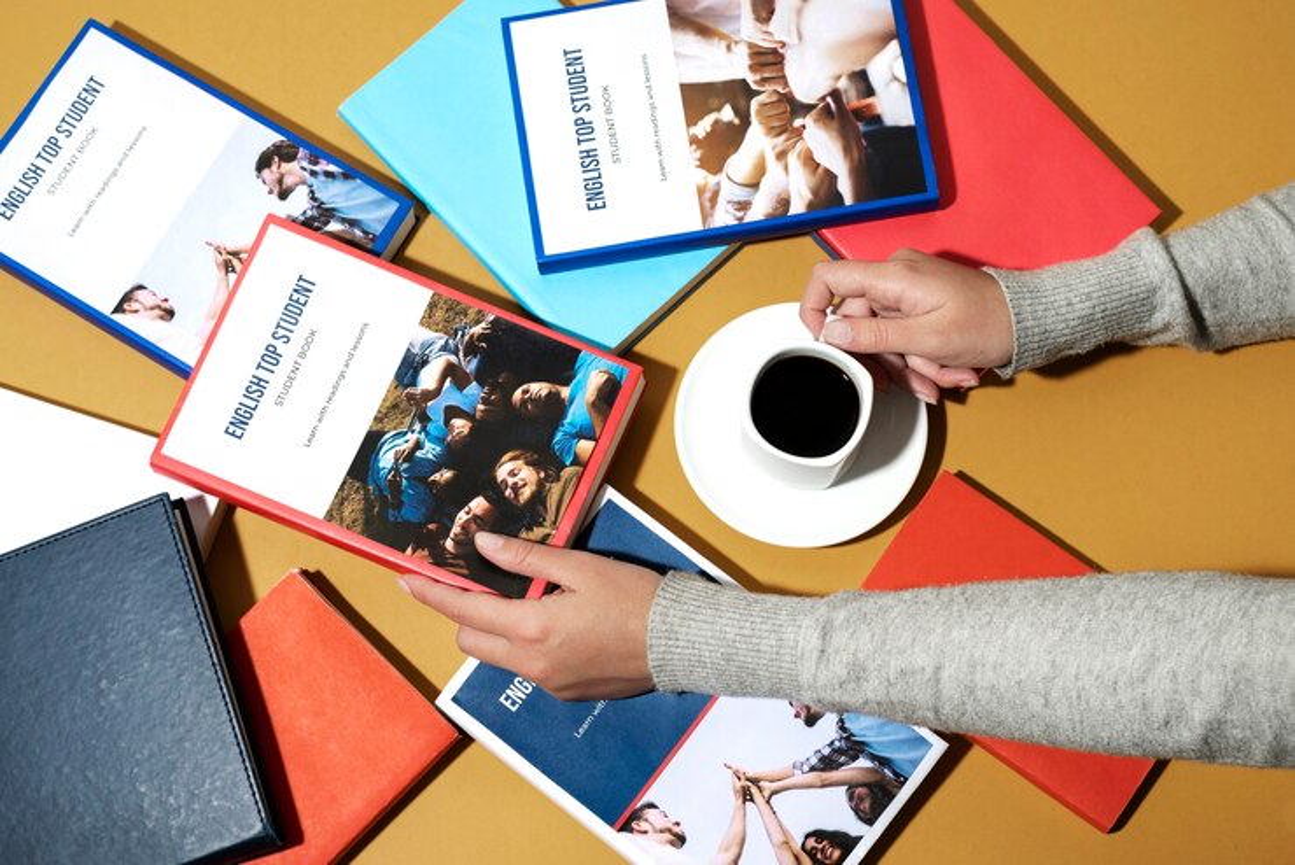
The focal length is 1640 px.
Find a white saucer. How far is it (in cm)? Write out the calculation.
Pixel: (758, 487)
Opposite edges: (679, 386), (893, 508)
Apparent size = sqrt((893 - 679)**2 + (508 - 386)**2) = 246 px
True size ~ 13.7 cm
Depth = focal length * true size / apparent size = 1640 * 13.7 / 246 = 91.3 cm
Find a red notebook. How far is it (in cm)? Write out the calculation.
Pixel: (1005, 555)
Opposite edges: (931, 485), (1110, 829)
Apparent size = sqrt((1110 - 931)**2 + (829 - 485)**2) = 388 px
True size ~ 21.4 cm
Depth = focal length * true size / apparent size = 1640 * 21.4 / 388 = 90.5 cm
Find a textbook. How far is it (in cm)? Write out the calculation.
Pixel: (394, 414)
Opposite edges: (198, 365), (604, 463)
Apparent size = sqrt((604 - 198)**2 + (463 - 365)**2) = 418 px
True size ~ 22.6 cm
Depth = focal length * true size / apparent size = 1640 * 22.6 / 418 = 88.7 cm
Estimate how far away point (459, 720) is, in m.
0.90
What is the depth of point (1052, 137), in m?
0.95
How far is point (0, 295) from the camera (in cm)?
96.2
